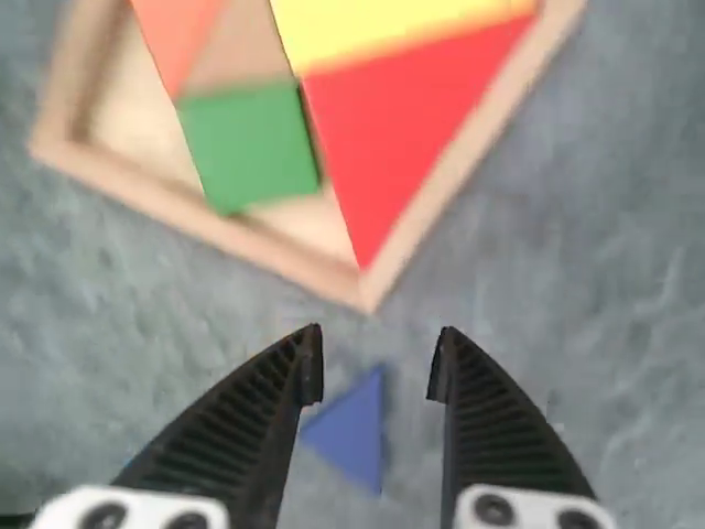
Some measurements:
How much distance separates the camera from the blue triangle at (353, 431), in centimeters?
20.1cm from the camera.
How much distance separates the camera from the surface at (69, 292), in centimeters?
18.3cm from the camera.
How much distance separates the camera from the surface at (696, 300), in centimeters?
18.0cm from the camera.
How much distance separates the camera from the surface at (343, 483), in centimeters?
22.1cm from the camera.
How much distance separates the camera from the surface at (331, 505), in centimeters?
22.7cm from the camera.
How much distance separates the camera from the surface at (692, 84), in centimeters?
15.1cm from the camera.
